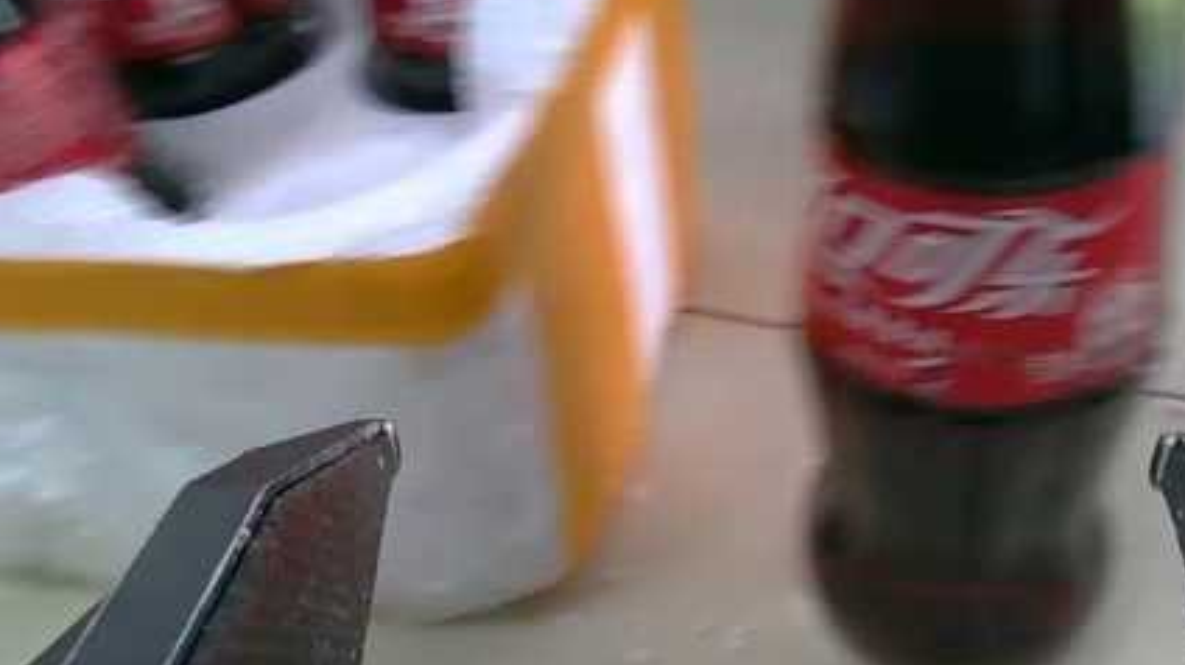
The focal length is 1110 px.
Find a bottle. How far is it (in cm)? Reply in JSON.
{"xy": [1004, 54], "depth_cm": 13.7}
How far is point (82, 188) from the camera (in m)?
0.184
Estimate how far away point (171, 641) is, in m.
0.063
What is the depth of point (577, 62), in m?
0.198
